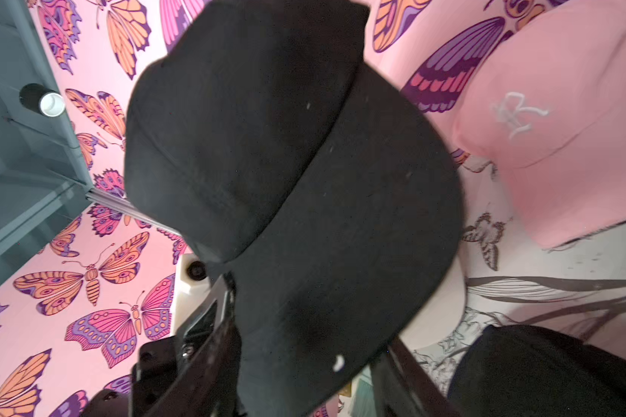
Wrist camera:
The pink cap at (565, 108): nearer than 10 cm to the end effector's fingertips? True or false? false
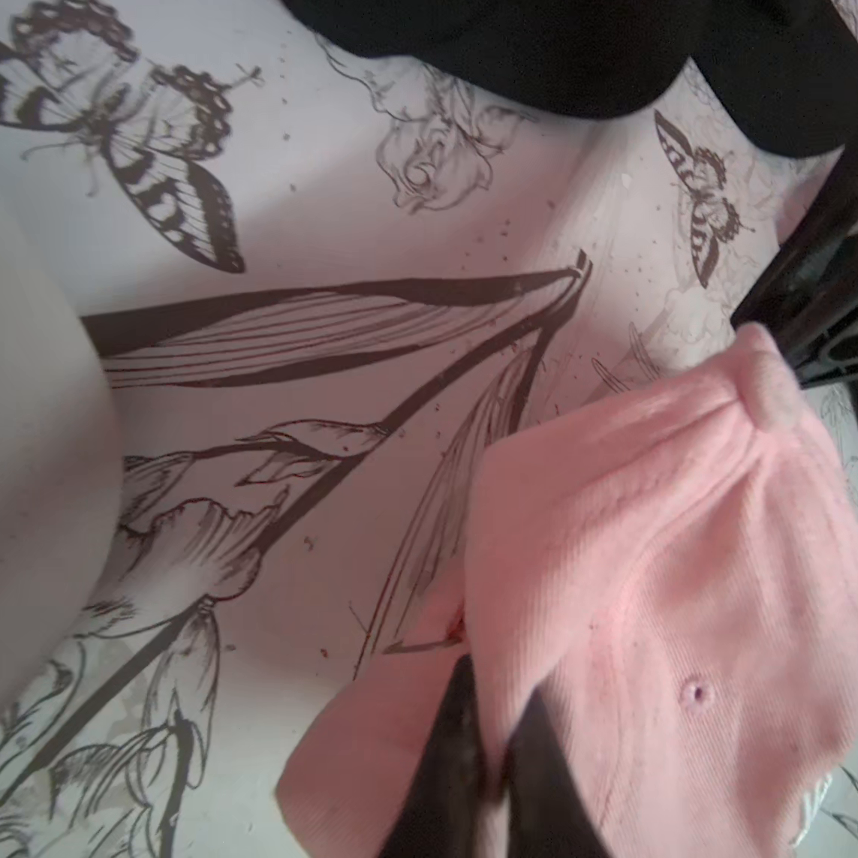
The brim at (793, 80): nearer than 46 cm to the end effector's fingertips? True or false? true
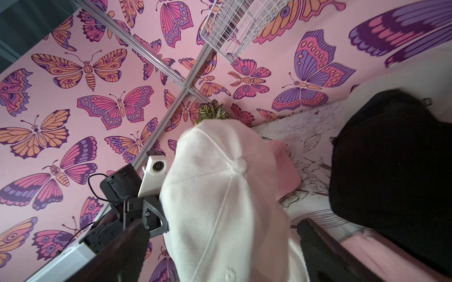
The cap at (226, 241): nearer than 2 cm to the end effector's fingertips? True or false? false
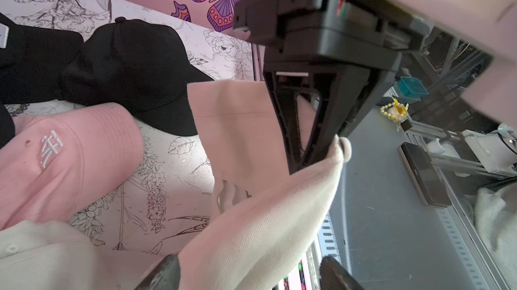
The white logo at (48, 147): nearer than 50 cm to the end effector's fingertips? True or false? true
